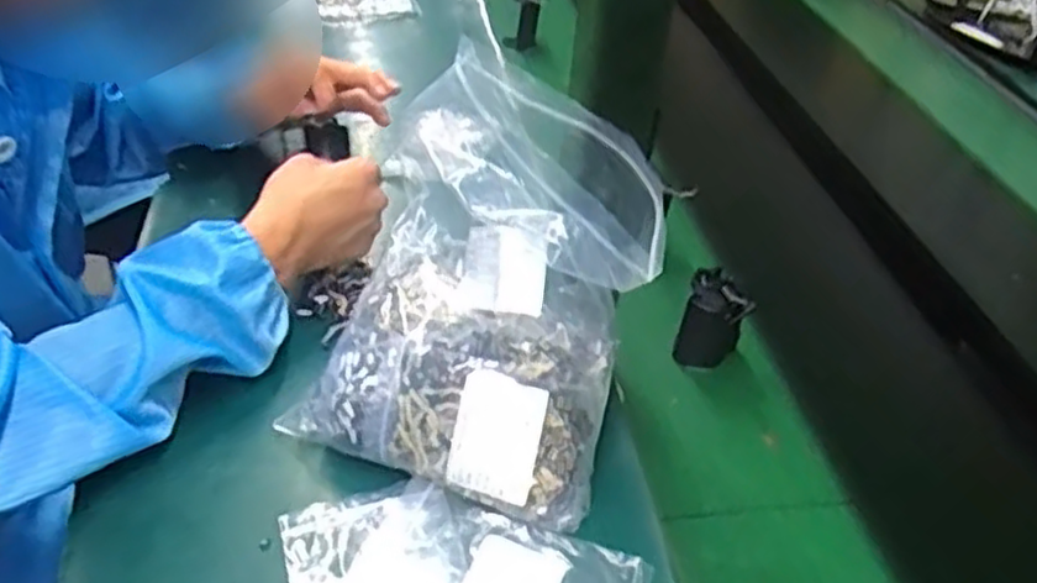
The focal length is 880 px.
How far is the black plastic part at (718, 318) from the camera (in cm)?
66.3
